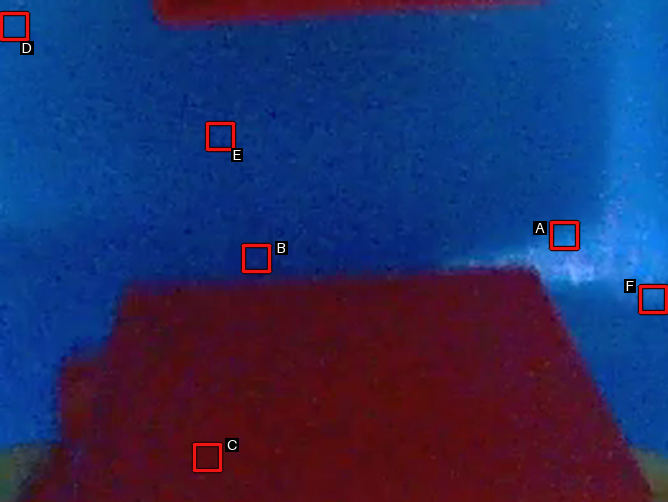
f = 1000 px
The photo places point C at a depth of 7.4 cm.
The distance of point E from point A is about 4.0 cm.
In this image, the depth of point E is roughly 10.6 cm.
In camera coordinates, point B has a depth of 11.1 cm.
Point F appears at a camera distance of 11.6 cm.
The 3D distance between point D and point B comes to 3.6 cm.
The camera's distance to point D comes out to 10.0 cm.
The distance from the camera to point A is 11.2 cm.
